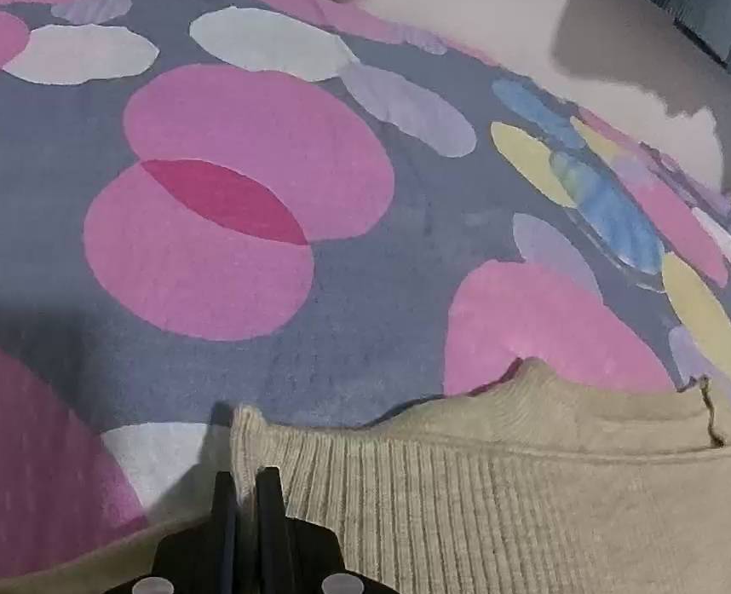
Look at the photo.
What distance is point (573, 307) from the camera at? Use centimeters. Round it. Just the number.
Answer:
23
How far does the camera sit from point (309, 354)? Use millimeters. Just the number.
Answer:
150
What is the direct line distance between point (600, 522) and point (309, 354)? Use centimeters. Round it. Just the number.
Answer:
11
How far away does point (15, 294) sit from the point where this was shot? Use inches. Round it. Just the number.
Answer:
5
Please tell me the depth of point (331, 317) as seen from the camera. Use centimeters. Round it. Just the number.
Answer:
16
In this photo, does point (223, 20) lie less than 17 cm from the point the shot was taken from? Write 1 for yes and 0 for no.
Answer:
0
